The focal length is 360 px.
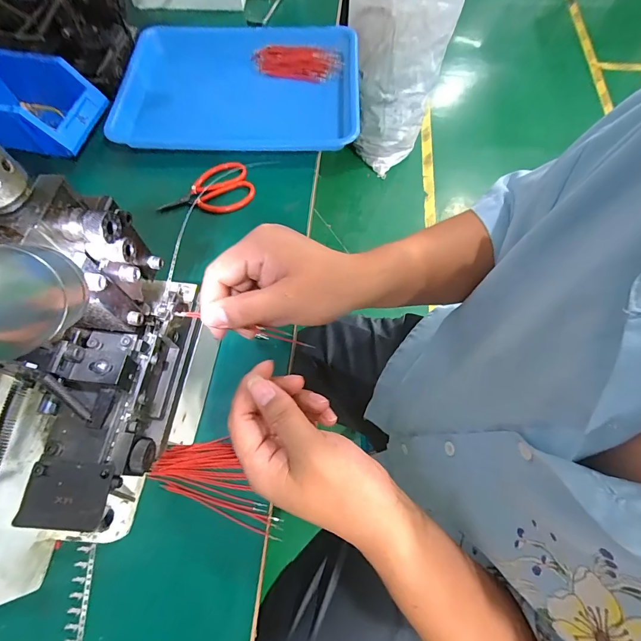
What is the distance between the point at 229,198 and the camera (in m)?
0.449

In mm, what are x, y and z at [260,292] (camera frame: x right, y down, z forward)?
(-40, -19, 243)

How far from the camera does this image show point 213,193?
0.444 m

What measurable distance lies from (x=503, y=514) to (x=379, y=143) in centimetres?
135.7

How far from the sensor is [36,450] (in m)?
0.263

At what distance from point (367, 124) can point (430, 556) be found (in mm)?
1348

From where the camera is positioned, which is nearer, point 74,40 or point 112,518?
point 112,518

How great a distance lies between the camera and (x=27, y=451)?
0.848 feet

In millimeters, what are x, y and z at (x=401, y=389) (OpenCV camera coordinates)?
(102, 87, 461)

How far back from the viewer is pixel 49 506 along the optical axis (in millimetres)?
207

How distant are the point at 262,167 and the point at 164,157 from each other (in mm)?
133

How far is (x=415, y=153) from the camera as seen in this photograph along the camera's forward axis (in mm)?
1466

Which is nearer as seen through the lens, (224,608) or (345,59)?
(224,608)

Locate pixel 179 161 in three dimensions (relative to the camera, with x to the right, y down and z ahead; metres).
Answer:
(-0.185, -0.208, 0.476)

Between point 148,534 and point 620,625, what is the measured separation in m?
0.326

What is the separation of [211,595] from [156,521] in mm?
75

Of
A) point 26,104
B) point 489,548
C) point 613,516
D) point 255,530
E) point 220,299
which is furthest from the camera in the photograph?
point 26,104

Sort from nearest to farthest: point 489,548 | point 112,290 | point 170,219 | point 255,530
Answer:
point 112,290
point 489,548
point 255,530
point 170,219

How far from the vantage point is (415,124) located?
4.547 feet

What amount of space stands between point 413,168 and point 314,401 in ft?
4.691

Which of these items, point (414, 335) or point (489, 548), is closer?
point (489, 548)

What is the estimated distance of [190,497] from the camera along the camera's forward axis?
1.032 feet

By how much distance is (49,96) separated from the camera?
1.611 feet
